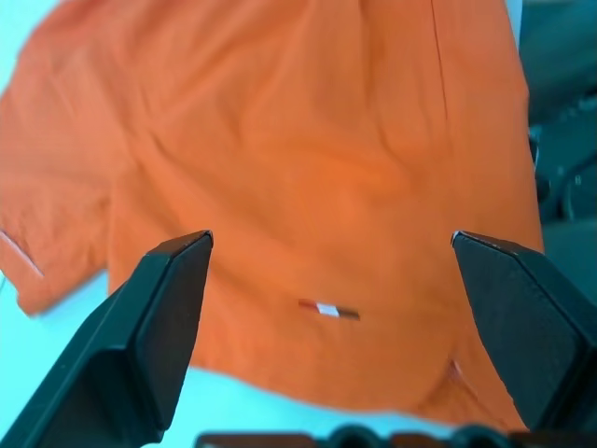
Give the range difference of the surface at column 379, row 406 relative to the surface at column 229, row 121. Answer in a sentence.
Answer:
My estimate is -8.6cm.
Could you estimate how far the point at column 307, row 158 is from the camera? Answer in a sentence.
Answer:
I'd estimate 22.4cm.
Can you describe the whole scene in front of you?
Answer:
A slightly blurry orange garment with a small red, white and dark tag takes up most of the view, lying on a light blue-green surface. Your view also includes my dark gripper fingers at the left and right. A darker, cluttered area is visible past the surface on the right.
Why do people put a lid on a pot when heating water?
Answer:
A lid keeps the heat in, so the water boils sooner.
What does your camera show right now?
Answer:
An orange piece of clothing lies spread on a pale blue-green surface, with my two dark gripper fingers reaching in from either side.
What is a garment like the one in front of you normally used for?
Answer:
It is worn on the body as clothing.
